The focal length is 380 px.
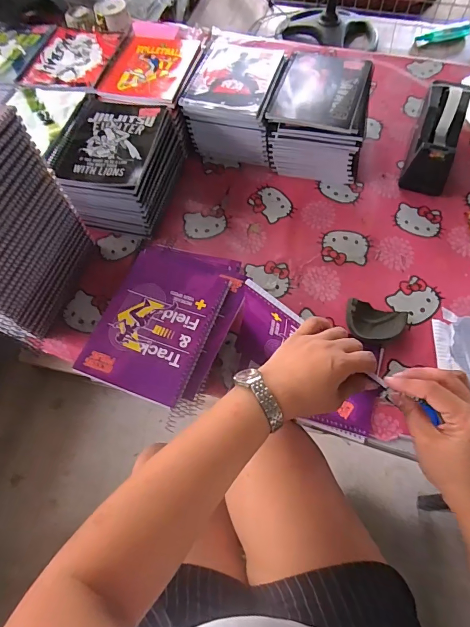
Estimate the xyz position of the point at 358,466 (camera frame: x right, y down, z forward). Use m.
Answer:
(0.382, 0.476, 1.161)

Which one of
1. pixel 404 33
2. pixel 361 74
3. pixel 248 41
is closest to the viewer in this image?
pixel 361 74

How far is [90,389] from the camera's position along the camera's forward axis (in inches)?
49.39

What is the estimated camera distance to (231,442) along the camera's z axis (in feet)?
1.10

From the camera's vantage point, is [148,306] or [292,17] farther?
[292,17]

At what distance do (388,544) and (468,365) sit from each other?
2.597 feet

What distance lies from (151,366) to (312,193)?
1.499ft

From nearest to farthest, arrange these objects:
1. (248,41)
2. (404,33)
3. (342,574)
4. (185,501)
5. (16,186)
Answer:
(185,501) < (342,574) < (16,186) < (248,41) < (404,33)

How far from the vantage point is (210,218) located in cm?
70.4

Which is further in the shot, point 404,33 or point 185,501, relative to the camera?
point 404,33

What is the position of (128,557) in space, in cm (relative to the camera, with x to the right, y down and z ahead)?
(-7.9, 18.2, 27.7)

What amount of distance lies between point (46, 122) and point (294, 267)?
51.4 cm

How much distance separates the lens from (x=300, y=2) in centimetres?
165.2

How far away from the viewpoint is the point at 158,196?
0.68 meters

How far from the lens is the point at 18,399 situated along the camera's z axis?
1.23 metres

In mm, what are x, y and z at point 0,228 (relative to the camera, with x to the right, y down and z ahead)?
(-289, -105, 462)

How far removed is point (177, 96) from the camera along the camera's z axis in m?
0.70

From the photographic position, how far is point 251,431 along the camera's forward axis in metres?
0.35

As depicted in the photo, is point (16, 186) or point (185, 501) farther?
point (16, 186)

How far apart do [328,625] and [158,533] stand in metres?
0.23

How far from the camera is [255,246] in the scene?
671mm

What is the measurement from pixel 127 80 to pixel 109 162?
8.78 inches

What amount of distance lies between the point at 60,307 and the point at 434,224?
665 mm
